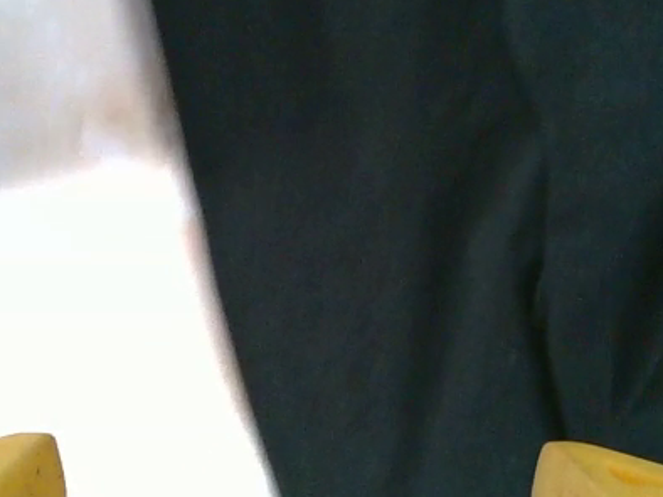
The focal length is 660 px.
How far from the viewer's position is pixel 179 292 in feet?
0.620

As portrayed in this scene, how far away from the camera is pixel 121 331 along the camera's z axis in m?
0.183

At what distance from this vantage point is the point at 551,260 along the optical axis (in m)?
0.246

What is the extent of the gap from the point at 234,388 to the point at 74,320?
0.051 metres

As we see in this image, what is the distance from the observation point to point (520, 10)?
0.233m

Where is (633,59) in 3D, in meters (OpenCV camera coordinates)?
(0.116, -0.072, 0.257)

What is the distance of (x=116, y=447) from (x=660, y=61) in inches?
9.55

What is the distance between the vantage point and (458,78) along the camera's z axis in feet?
0.727

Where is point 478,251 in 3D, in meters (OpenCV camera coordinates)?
(0.051, 0.001, 0.232)

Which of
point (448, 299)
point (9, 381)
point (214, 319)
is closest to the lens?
point (9, 381)

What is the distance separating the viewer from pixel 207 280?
0.193m

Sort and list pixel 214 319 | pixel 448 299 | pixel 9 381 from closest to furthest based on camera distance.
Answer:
1. pixel 9 381
2. pixel 214 319
3. pixel 448 299

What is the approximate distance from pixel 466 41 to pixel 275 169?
82 mm

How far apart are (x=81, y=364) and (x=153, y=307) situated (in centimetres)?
2.5

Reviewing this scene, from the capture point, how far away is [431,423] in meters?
0.225

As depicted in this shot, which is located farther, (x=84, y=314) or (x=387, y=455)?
(x=387, y=455)

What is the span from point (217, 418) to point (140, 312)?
40 millimetres

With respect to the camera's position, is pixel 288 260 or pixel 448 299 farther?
pixel 448 299

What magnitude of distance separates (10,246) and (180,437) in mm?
72

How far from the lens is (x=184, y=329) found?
190mm

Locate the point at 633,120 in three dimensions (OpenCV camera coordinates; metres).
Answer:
(0.116, -0.049, 0.259)

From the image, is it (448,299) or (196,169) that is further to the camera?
(448,299)

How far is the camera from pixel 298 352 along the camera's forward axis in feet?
0.665
